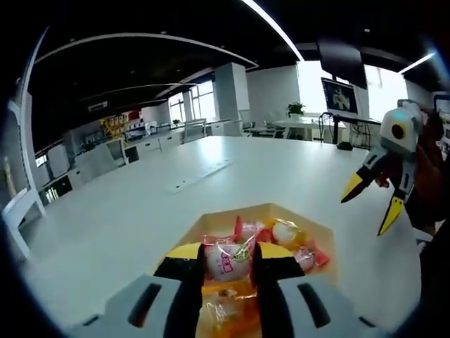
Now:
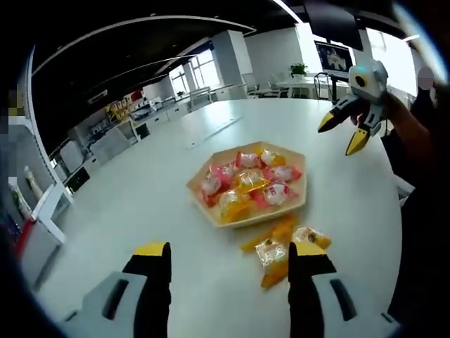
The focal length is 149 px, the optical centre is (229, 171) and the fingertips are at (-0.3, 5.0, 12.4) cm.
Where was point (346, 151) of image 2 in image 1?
[380, 229]
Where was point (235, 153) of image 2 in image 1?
[234, 217]
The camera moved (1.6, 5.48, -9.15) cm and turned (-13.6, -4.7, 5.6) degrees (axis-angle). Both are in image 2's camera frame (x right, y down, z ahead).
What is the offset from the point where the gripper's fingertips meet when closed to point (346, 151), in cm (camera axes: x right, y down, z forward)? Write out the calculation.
In image 1: (380, 229)
Lens distortion: too large to triangulate
Estimated depth ≈ 18.6 cm
Right of the camera ≈ 19.3 cm
Down from the camera ≈ -3.4 cm
From the fingertips = (right, down, depth) - fingertips = (19.3, -3.4, 18.6) - (-0.3, 5.0, 12.4) = (19.6, -8.4, 6.2) cm
Would the fingertips close on that exact spot? no
